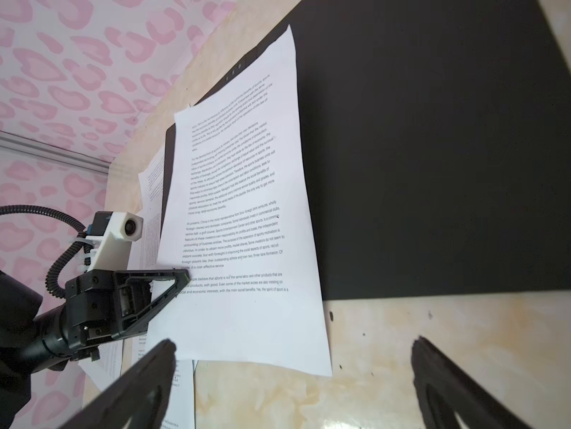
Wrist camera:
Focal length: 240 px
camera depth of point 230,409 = 25 cm
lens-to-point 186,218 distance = 35 cm
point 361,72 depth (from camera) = 21 cm
